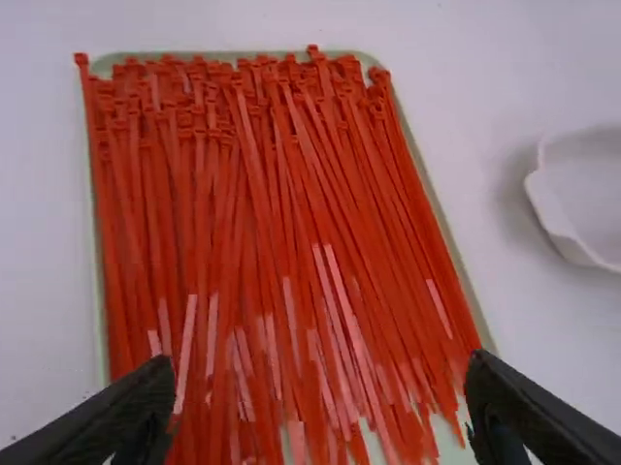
Which is further off, the white dish @ x=582, y=203 or pixel x=292, y=225?
It would be the white dish @ x=582, y=203.

What's the distance from my viewpoint to the pale green tray @ x=441, y=263? [m]
The camera is 0.300 m from the pale green tray @ x=441, y=263.

Distance of pixel x=363, y=306 from camera < 0.5 m? Write 1 for yes and 0 for no.
1

Find the distance between pixel x=558, y=128 and the camera. [m]
Close to 0.408 m.

What's the camera depth reading for pixel x=389, y=235? [m]
Maybe 0.298 m.

Find out if pixel x=281, y=121 is farther than 0.21 m from the camera
Write 1 for yes and 0 for no.
1

